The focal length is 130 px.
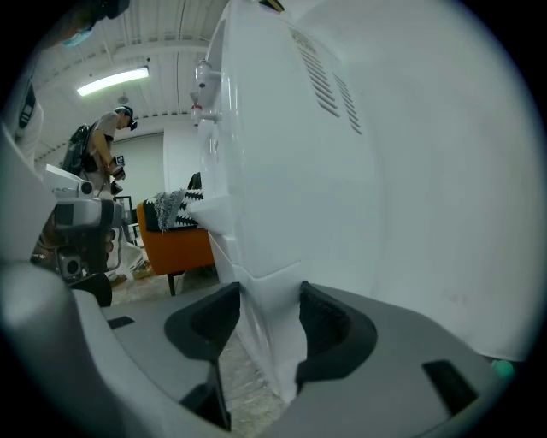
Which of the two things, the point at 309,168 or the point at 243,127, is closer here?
the point at 243,127

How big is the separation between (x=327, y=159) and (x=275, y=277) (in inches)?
4.23

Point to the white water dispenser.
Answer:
(342, 171)

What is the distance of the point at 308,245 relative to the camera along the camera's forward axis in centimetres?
9.9

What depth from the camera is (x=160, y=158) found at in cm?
226.6

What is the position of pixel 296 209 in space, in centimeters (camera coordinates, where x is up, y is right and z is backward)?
(0.8, 1.7, -9.3)

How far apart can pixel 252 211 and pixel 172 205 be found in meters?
0.63

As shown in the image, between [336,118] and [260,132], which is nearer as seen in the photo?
[260,132]

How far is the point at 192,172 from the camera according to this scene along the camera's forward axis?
8.304 ft

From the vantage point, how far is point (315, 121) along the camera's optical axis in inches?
3.92

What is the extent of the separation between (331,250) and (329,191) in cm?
5.3

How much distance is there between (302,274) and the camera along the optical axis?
0.10 metres

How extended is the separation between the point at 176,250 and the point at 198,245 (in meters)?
0.12

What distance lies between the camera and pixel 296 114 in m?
0.09

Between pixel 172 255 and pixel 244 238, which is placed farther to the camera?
pixel 172 255

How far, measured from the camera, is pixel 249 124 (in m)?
0.07

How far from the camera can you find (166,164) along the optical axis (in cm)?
223.9

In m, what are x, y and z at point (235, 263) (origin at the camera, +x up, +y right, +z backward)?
(-0.034, -0.029, -0.096)
